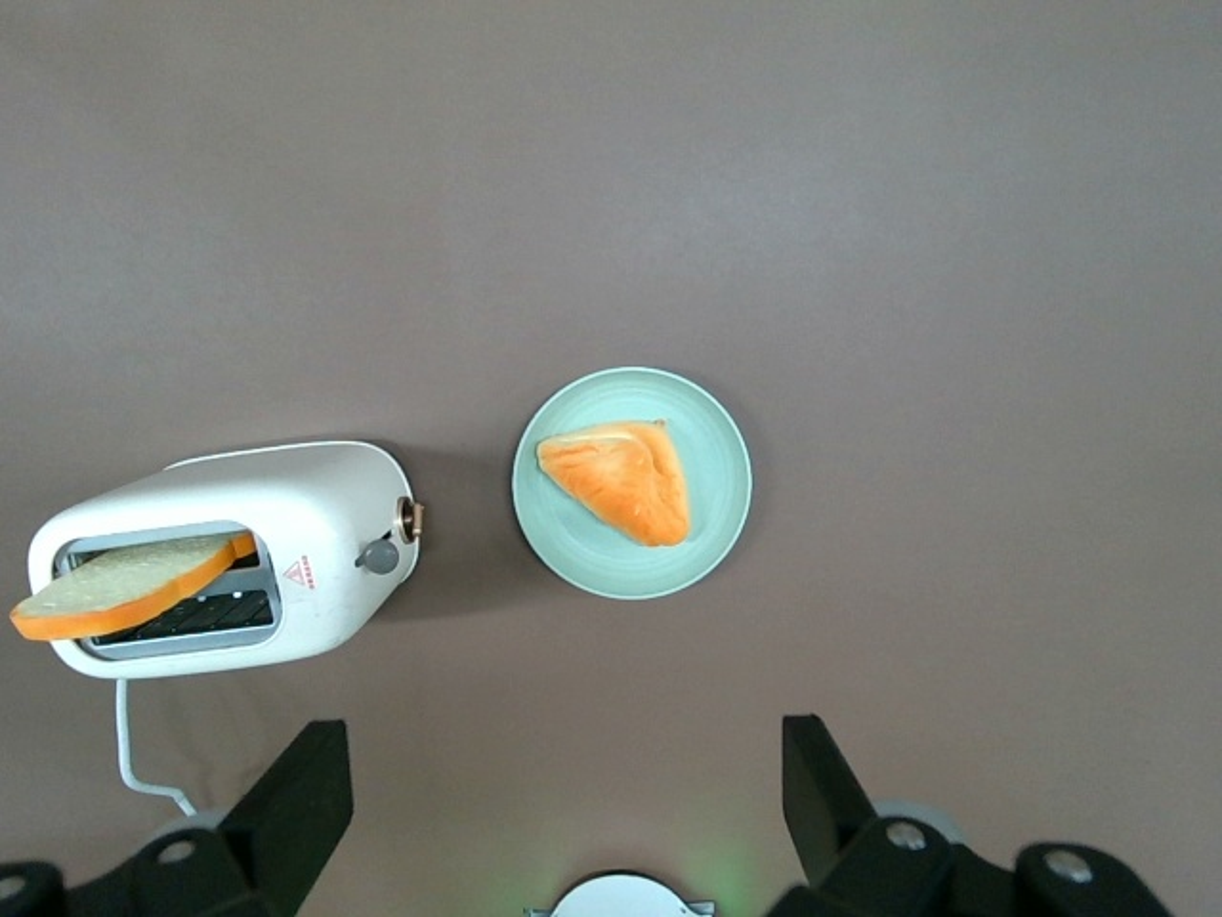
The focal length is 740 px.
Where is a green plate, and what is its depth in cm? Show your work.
Location: (583, 549)
Opposite edges: (526, 536), (737, 430)
Apparent size = sqrt((737 - 526)^2 + (536 - 430)^2) = 236 px
True size ≈ 20.0 cm
Depth = focal length * true size / apparent size = 740 * 20.0 / 236 = 62.7 cm
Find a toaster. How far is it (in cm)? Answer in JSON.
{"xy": [333, 516], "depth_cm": 49.2}
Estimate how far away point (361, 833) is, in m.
0.712
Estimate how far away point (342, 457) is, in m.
0.577
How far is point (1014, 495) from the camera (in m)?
0.638
